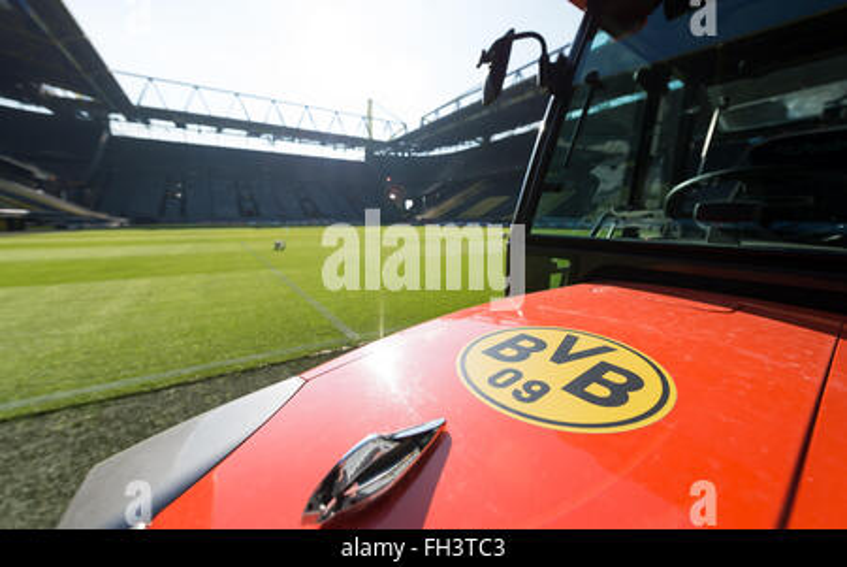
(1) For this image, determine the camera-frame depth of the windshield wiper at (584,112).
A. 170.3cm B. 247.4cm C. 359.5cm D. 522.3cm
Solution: A. 170.3cm
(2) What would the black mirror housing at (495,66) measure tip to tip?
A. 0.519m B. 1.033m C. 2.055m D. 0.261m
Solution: D. 0.261m
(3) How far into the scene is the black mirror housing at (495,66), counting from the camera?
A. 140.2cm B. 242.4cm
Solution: A. 140.2cm
